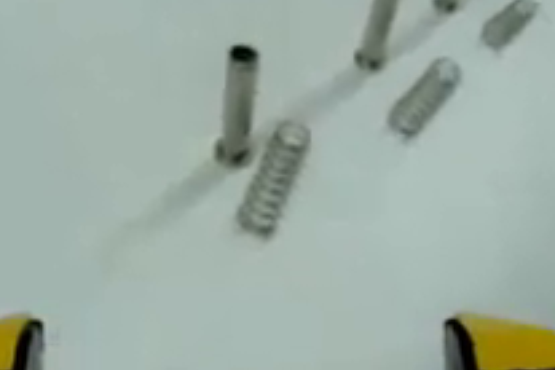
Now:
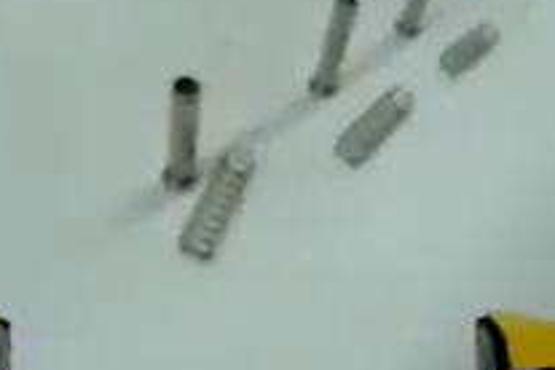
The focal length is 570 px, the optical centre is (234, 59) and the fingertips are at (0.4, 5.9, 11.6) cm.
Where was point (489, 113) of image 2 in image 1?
[531, 86]
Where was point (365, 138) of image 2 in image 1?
[416, 111]
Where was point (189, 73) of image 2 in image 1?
[243, 43]
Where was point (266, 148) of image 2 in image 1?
[317, 123]
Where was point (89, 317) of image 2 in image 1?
[141, 300]
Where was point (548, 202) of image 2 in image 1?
out of view
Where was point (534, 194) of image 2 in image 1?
out of view
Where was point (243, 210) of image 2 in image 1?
[299, 184]
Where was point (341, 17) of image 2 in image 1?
out of view
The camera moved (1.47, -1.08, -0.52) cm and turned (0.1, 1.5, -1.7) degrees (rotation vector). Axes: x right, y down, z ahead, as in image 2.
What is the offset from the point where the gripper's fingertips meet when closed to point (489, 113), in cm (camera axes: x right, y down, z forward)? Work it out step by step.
Same point in image 1: (531, 86)
Lens distortion: too large to triangulate
Depth ~ 30.3 cm
Right of the camera ~ 14.6 cm
Down from the camera ~ 3.1 cm
Offset = (right, down, depth) - fingertips = (14.6, 3.1, 30.3) - (0.4, 5.9, 11.6) = (14.2, -2.8, 18.7) cm
Between the fingers? no
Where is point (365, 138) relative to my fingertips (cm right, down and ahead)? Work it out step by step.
Same point in image 1: (416, 111)
Lens distortion: too large to triangulate
Depth ~ 26.8 cm
Right of the camera ~ 6.3 cm
Down from the camera ~ 3.8 cm
Offset = (right, down, depth) - fingertips = (6.3, 3.8, 26.8) - (0.4, 5.9, 11.6) = (5.9, -2.1, 15.2) cm
Between the fingers? no
